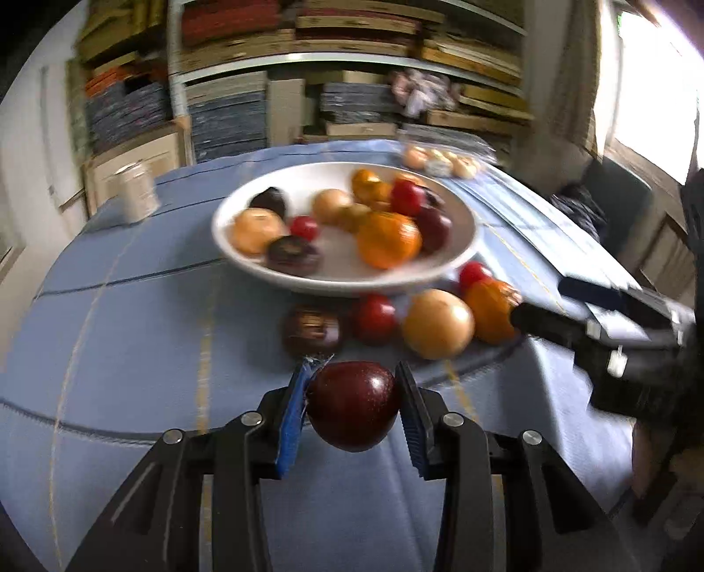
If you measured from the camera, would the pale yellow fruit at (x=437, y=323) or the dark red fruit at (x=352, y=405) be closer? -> the dark red fruit
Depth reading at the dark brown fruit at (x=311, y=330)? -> approx. 15.6 centimetres
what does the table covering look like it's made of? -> woven fabric
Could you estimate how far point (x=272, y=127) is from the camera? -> approx. 108.3 centimetres
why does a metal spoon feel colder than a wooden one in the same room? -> metal conducts heat away from your hand faster than wood does.
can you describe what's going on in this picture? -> a gripper is holding a dark red, round fruit above a table with a blue cloth on it. behind it there's a wide white bowl of mixed fruit, with a few more pieces sitting in front of the bowl. shelves stacked with flat things fill the back of the room, and bright light comes in from the right.
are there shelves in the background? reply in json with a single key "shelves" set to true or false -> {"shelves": true}
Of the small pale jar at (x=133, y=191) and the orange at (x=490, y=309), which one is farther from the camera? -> the small pale jar
